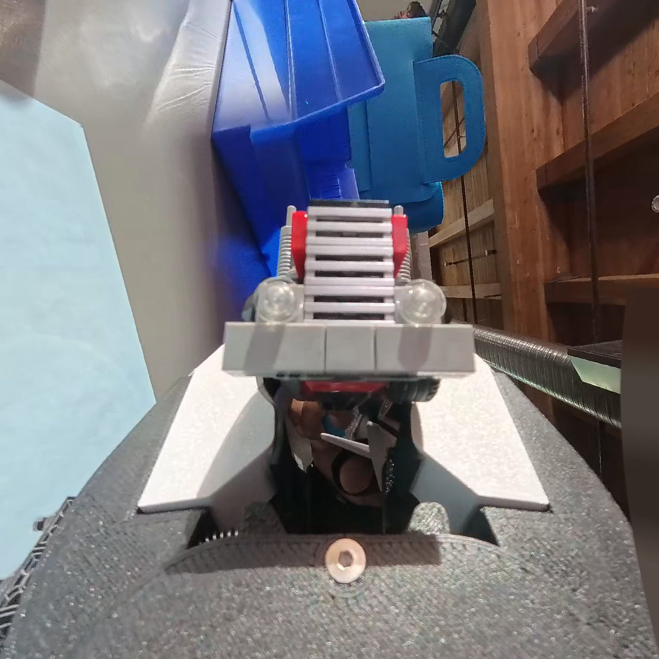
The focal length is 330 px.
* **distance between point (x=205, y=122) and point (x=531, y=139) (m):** 4.496
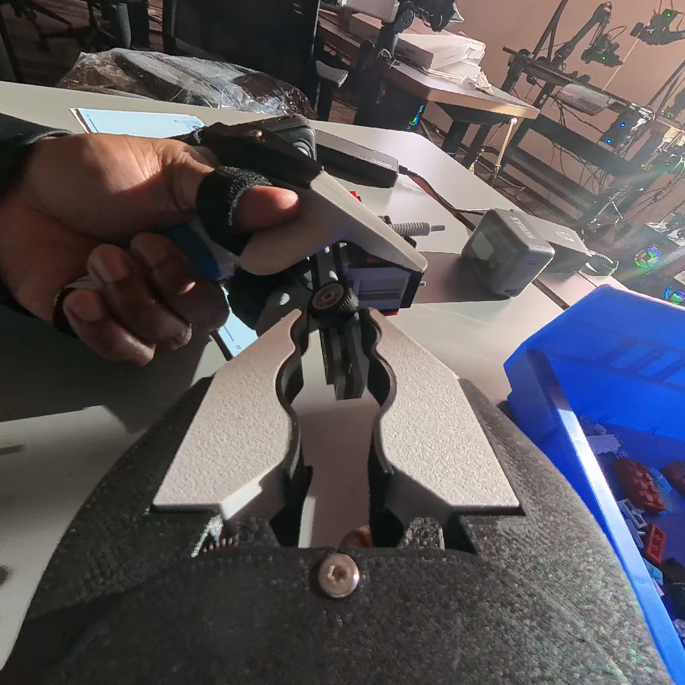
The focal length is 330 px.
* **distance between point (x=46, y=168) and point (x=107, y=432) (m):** 0.120
